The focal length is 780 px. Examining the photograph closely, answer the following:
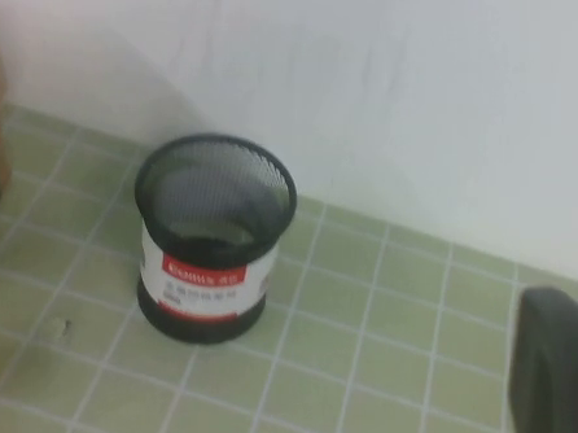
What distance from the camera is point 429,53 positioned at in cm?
53.4

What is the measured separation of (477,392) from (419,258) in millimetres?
124

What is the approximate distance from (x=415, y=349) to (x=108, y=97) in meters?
0.313

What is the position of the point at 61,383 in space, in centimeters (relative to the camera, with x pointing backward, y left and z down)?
(-49.5, 14.3, 10.5)

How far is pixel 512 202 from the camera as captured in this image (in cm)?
60.0

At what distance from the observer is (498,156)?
0.575 meters

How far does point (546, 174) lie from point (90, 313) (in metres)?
0.342

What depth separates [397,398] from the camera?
53.9 cm

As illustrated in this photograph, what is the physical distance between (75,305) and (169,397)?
0.317ft

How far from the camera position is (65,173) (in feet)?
2.081

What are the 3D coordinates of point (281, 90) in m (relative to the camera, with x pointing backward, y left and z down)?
(-0.583, 0.005, -0.095)

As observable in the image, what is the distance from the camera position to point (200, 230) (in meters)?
0.576

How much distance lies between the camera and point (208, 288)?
494 mm

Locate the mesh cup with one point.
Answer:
[215, 240]

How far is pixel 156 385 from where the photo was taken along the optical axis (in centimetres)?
51.0
